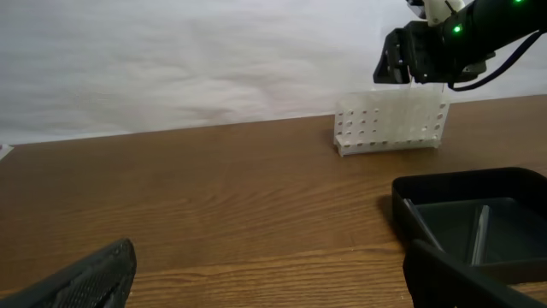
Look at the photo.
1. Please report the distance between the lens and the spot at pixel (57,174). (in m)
about 0.496 m
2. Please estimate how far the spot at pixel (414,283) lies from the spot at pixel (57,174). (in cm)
about 59.0 cm
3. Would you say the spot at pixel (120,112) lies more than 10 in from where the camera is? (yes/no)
yes
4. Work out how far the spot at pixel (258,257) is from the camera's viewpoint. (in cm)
about 31.2 cm
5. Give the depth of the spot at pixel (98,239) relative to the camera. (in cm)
about 34.9 cm
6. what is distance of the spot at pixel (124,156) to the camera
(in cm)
about 53.5 cm
